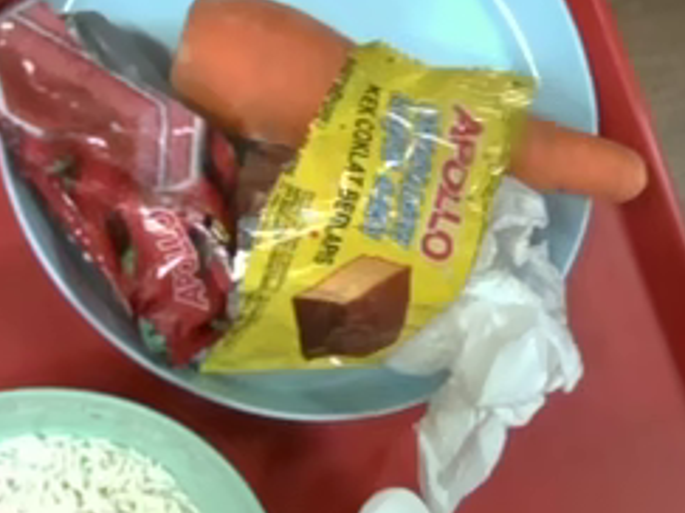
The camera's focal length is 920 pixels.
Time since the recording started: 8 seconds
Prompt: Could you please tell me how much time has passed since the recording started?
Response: 8 seconds

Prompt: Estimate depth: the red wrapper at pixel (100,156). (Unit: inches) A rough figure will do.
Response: About 10 inches from the camera.

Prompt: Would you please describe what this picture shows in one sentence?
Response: A blue dish holding a carrot, snack packets and crumpled white material sits on a red tray beside a green bowl of white, rice-like grains.

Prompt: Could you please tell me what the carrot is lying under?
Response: The carrot is partly under a packaged Apollo cake.

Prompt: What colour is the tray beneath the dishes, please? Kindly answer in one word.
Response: Red

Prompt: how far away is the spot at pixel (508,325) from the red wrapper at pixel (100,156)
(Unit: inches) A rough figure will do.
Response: Estimated: 5 inches.

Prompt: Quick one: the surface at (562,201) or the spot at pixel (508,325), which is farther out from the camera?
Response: That's the surface at (562,201).

